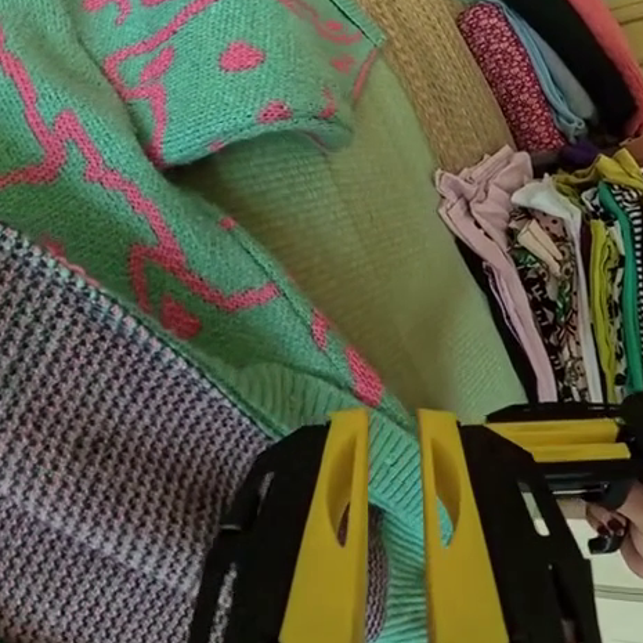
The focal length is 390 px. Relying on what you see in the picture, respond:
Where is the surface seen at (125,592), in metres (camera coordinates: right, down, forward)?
(-0.104, 0.122, 0.149)

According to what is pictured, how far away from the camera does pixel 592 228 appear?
417 millimetres

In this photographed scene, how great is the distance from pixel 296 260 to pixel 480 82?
0.692 m

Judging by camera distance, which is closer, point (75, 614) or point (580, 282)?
point (75, 614)

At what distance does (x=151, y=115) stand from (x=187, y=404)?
16.3 centimetres

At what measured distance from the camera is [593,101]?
631 mm

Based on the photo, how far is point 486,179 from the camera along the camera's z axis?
1.711 feet

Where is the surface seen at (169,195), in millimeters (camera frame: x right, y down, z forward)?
(-83, -70, 207)

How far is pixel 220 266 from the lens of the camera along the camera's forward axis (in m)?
0.227

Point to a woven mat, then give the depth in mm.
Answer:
(376, 209), 371 mm

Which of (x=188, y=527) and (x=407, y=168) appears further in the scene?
(x=407, y=168)

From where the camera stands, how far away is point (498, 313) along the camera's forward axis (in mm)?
495

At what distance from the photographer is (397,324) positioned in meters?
0.351

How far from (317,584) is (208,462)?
12.8 centimetres

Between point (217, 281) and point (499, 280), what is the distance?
371mm

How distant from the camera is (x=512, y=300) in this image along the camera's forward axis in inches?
18.57

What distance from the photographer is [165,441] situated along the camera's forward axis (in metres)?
0.171

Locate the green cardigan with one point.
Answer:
[2, 168]

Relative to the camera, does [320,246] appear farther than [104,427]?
Yes
